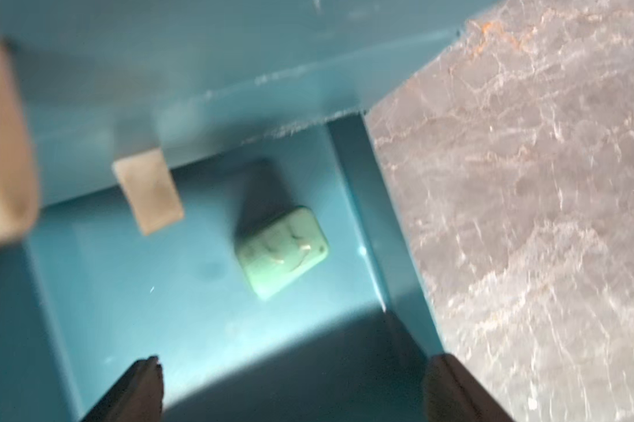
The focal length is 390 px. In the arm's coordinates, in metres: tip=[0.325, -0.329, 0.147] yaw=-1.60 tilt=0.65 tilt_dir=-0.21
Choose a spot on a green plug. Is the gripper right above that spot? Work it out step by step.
Green plug: pixel (283, 251)
Spot straight below the gripper: (269, 303)
Gap right in the image ≈ 0.005 m
Gap up in the image ≈ 0.022 m
Image right, in the arm's axes = (cos(yaw), sin(yaw)) = (cos(-1.60), sin(-1.60)) = (-0.029, -1.000)
Image up, in the arm's axes = (-sin(yaw), cos(yaw)) = (1.000, -0.029)
Move = gap right · image right + gap up · image up = 0.005 · (-0.029, -1.000) + 0.022 · (1.000, -0.029) = (0.022, -0.006) m
New position = tip + move = (0.325, -0.329) + (0.022, -0.006) = (0.347, -0.335) m
Distance to move = √(0.022² + (-0.006)²) = 0.023 m
Lined up (within 0.02 m)? 0.023 ≥ 0.02, so no
